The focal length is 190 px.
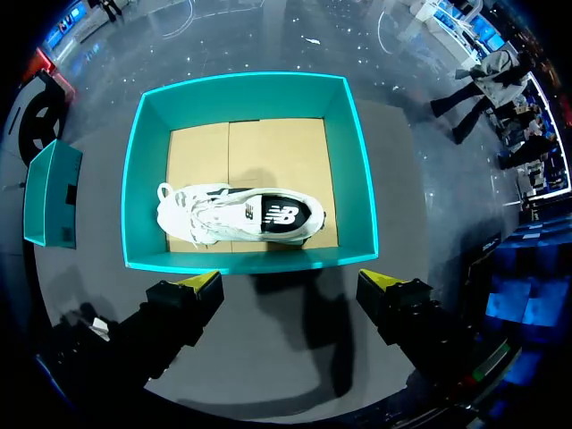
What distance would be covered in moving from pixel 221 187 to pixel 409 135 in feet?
1.700

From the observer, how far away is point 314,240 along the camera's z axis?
14.29 inches

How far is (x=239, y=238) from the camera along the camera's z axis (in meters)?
0.265

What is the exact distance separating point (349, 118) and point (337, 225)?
207 mm

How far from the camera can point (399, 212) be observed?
1.325 feet

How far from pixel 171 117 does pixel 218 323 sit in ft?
1.441

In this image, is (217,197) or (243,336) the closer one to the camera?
(217,197)

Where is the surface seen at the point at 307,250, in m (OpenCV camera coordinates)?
(0.036, 0.081, 0.339)

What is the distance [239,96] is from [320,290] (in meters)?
0.409

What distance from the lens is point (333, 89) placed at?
0.970 feet

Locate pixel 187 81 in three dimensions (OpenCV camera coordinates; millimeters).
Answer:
(-169, -209, 234)

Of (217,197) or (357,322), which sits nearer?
(217,197)

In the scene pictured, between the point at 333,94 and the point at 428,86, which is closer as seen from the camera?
the point at 333,94

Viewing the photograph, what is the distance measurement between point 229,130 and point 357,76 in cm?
150.7

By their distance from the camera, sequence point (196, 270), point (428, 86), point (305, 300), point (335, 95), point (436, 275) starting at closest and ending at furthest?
point (196, 270)
point (335, 95)
point (305, 300)
point (436, 275)
point (428, 86)

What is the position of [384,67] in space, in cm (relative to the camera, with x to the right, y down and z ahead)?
(93.2, -134.0, 128.1)

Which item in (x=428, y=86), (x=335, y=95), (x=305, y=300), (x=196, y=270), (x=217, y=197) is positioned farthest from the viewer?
(x=428, y=86)

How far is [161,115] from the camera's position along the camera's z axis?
0.954 ft

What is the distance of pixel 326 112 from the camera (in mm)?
366

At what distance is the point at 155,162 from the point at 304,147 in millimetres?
307

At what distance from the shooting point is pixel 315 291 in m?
0.357

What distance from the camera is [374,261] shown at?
0.380m

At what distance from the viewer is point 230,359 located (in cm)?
31.3
